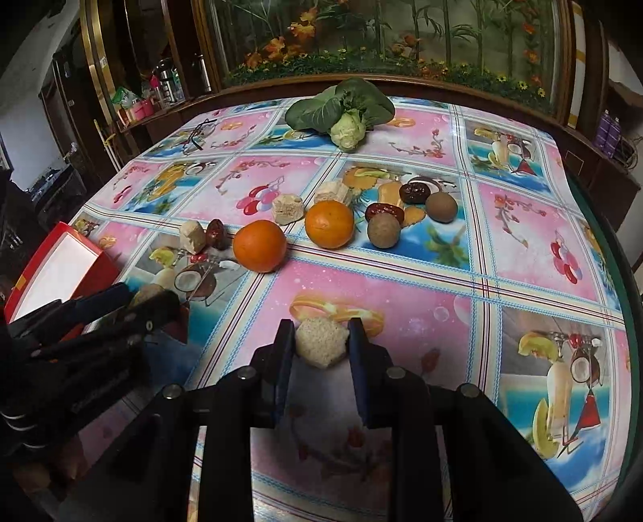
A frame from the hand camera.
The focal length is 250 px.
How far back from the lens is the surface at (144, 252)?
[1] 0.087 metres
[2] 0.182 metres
2

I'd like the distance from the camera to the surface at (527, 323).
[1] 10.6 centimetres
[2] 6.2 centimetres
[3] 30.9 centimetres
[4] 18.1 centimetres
1

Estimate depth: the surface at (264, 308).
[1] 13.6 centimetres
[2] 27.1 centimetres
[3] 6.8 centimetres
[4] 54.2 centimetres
1

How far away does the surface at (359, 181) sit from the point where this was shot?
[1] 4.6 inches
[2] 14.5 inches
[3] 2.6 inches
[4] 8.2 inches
4

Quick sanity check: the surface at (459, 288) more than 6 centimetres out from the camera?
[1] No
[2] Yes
2

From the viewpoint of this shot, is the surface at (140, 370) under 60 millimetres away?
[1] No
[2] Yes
1

